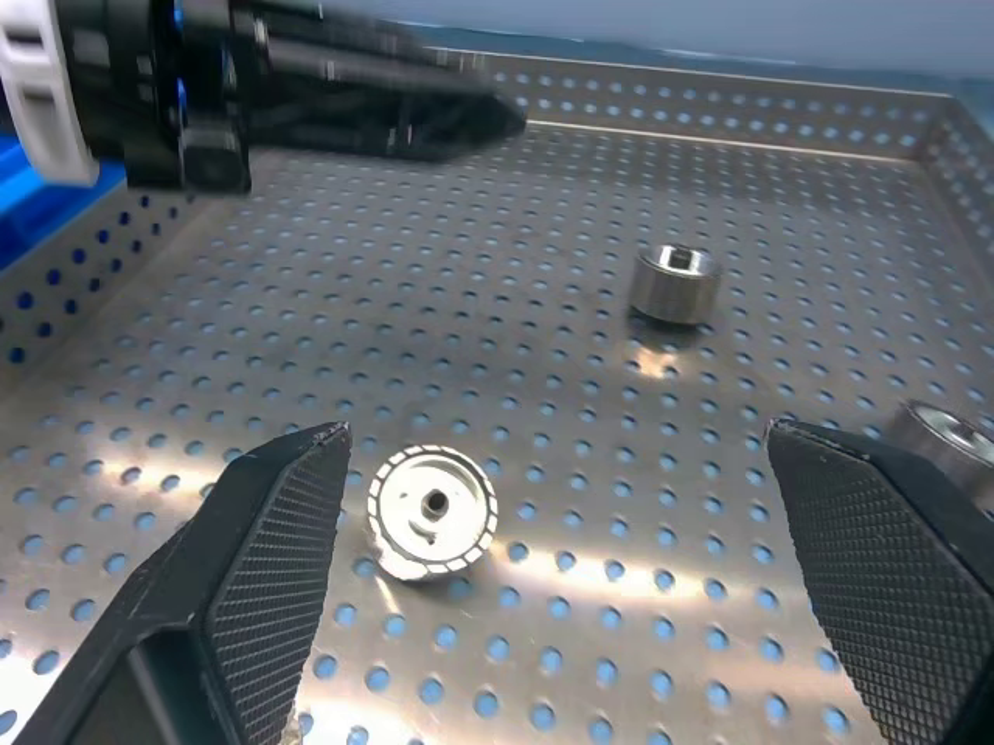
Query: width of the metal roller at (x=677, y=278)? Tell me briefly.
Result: 0.039 meters
